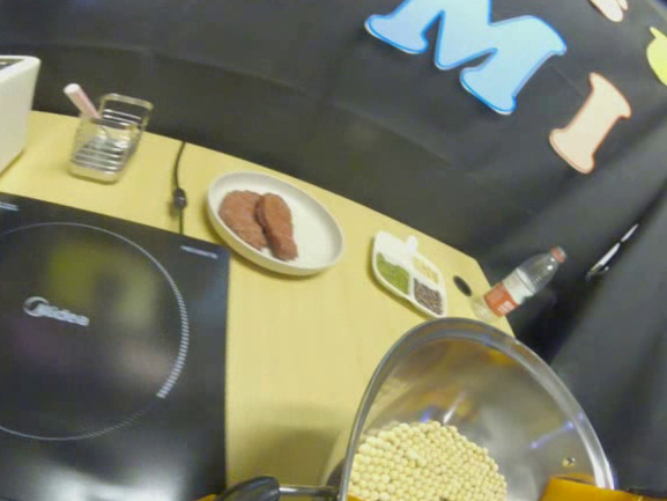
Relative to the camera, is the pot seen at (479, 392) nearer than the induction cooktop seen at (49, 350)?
No.
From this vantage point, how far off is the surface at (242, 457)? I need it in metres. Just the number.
0.253
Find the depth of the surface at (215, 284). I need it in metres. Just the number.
0.326
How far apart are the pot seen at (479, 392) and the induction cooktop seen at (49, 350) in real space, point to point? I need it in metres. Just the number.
0.314
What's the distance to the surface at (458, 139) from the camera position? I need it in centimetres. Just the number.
73.8
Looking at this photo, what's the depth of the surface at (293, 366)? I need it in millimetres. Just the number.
365
